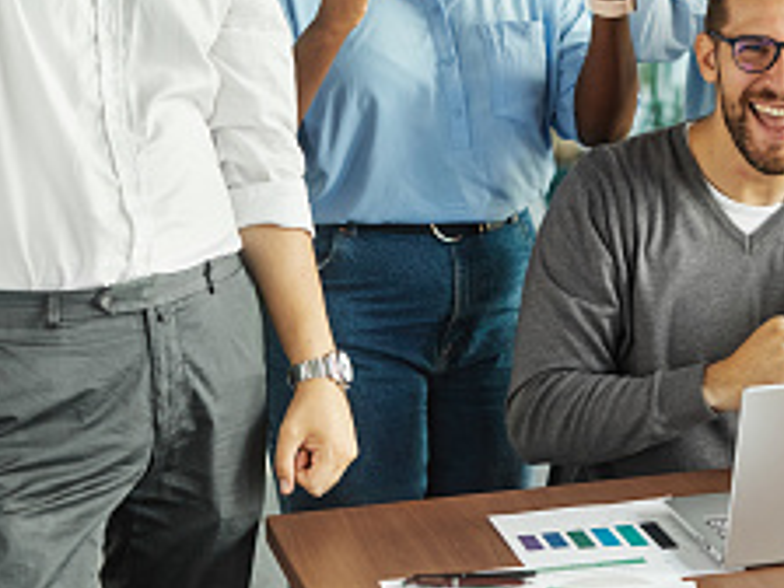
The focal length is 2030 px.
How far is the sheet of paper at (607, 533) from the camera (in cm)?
204.5
